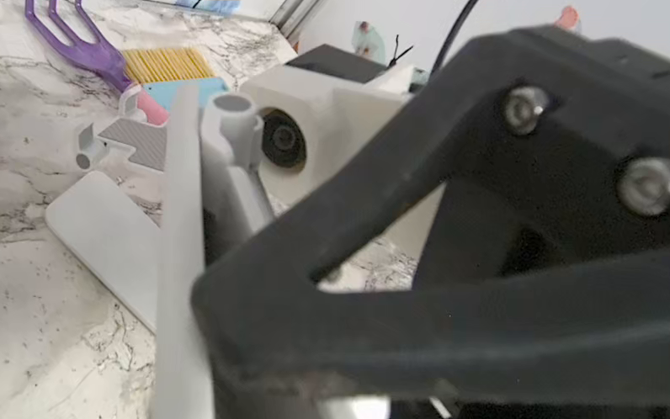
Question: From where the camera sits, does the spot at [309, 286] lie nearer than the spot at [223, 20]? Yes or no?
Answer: yes

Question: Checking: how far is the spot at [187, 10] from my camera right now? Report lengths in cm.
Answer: Its depth is about 63 centimeters.

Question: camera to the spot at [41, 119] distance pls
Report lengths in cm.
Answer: Estimated at 36 centimeters.

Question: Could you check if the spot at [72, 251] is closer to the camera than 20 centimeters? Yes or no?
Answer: no

